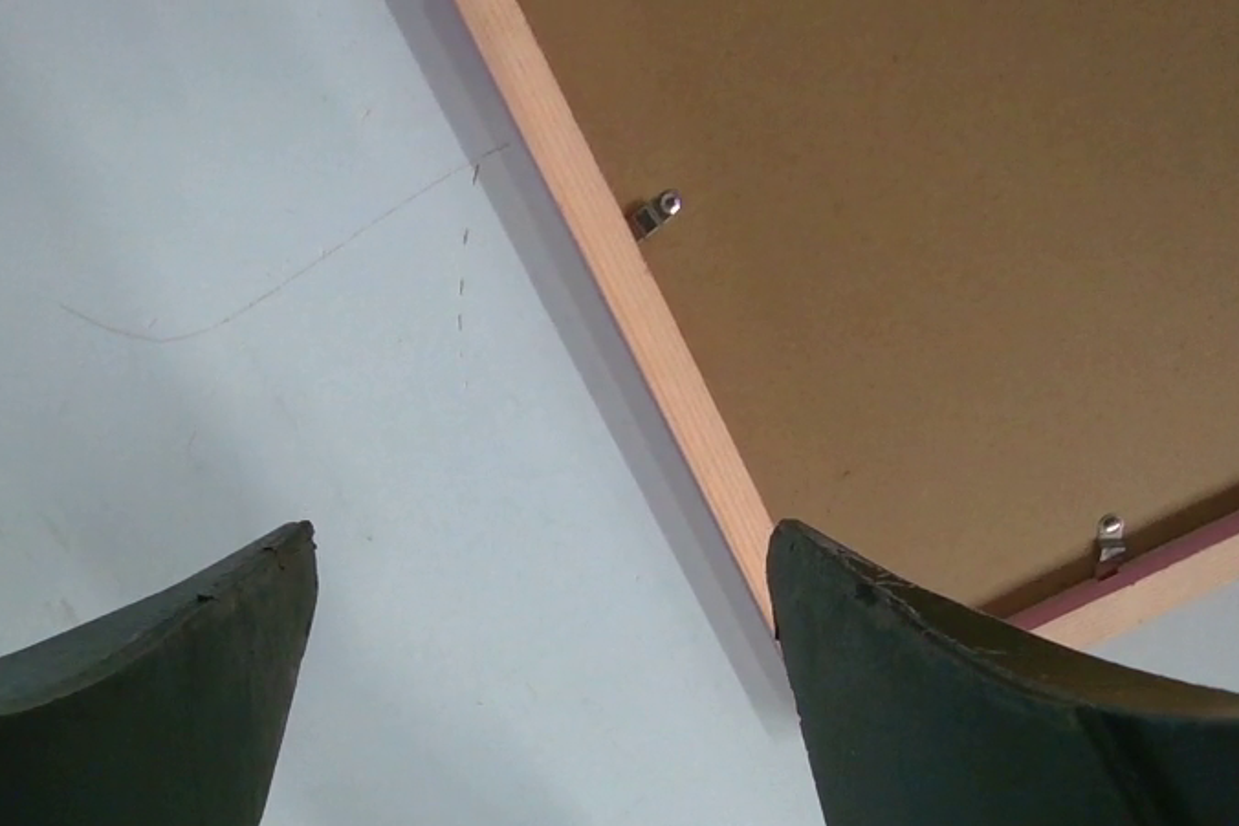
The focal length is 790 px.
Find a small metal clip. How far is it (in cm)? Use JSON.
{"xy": [647, 218], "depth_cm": 24.0}
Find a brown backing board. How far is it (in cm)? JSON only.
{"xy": [981, 257], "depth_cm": 24.7}
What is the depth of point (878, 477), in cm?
26.1
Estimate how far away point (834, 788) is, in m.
0.116
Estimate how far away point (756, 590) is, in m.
0.254
